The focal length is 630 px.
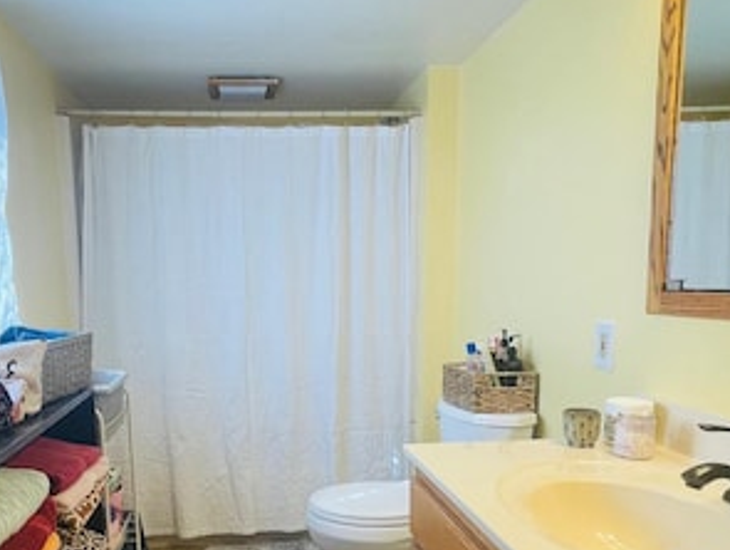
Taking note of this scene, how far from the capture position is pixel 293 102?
10.1ft

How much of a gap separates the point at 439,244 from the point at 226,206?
3.02 feet

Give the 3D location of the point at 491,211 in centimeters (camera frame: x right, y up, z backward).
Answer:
(44, 20, -244)

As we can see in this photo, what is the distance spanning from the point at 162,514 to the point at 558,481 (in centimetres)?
204

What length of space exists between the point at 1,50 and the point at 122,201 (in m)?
0.76

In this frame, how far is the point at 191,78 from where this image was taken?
105 inches

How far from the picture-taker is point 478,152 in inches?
101

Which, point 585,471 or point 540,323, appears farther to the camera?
point 540,323

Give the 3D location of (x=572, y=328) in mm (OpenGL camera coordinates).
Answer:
(568, -172, -1856)

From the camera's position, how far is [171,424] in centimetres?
263

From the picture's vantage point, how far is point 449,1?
7.01 feet

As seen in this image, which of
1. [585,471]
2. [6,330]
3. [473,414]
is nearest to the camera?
[585,471]

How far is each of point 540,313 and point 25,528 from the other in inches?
61.6

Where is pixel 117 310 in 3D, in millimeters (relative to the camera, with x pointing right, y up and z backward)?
(-1077, -168, -2593)

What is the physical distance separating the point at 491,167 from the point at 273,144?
0.90m

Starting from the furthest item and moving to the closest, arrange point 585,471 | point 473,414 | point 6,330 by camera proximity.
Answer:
point 473,414 > point 6,330 > point 585,471

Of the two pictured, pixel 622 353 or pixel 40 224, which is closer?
pixel 622 353

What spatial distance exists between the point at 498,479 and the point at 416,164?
1.81 metres

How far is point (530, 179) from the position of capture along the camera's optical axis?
2.13m

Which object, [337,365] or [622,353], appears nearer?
[622,353]

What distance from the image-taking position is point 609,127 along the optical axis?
1.73m

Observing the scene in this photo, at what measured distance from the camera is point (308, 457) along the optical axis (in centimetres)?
275

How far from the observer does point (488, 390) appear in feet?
6.56
